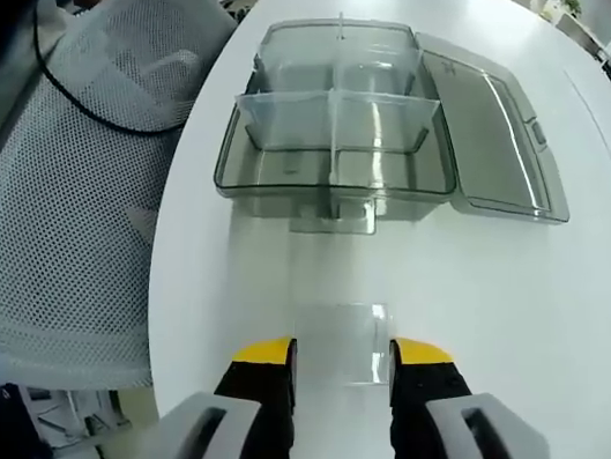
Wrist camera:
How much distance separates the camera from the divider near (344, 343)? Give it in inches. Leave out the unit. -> 5.0
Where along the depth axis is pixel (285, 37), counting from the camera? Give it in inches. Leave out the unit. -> 6.4
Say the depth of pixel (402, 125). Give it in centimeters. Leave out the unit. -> 12.6
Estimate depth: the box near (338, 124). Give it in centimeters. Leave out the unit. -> 13.5
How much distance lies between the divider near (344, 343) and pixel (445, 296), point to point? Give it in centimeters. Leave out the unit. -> 6.6
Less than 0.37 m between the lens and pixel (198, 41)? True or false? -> true
